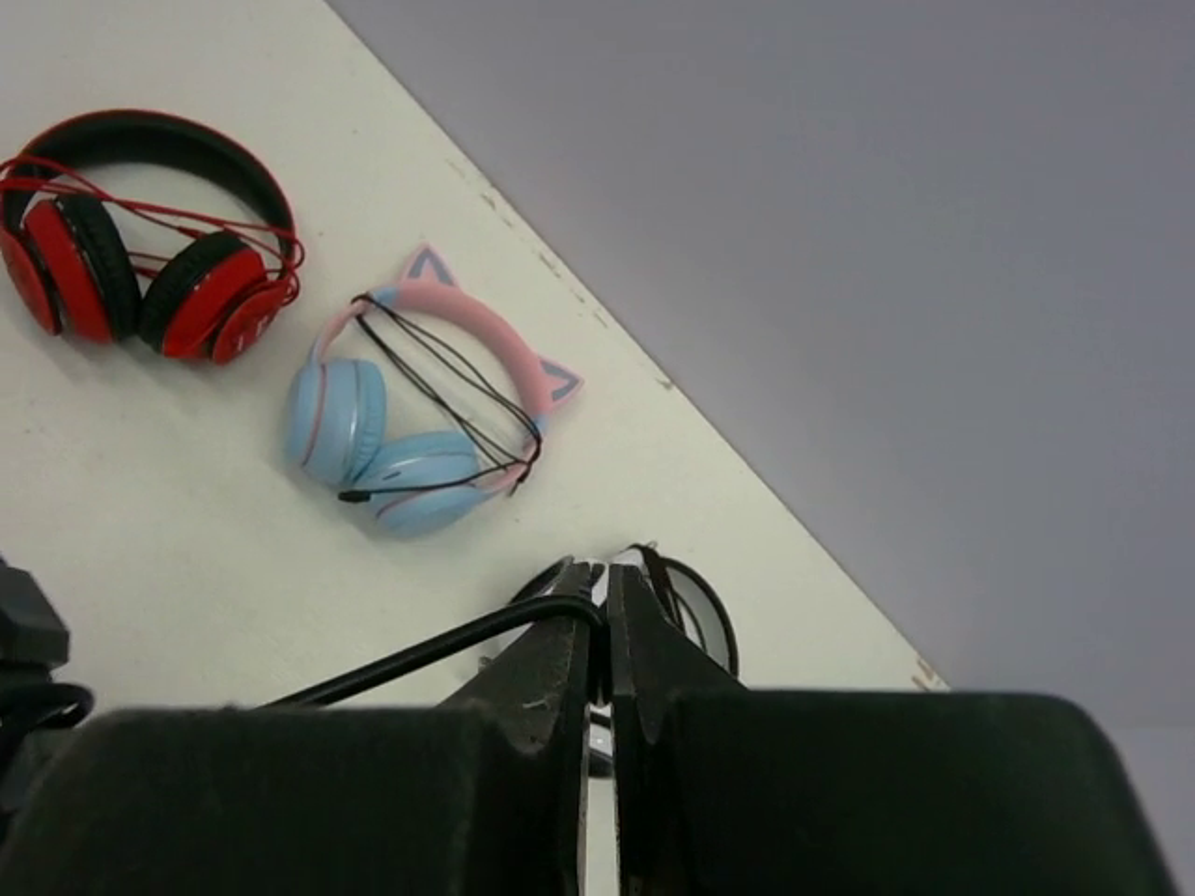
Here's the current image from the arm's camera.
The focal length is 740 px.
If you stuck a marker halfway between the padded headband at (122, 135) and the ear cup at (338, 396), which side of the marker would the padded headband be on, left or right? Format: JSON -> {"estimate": "left"}
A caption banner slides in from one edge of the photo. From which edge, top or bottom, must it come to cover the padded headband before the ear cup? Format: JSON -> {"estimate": "top"}
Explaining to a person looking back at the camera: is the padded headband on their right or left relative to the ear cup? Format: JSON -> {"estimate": "right"}
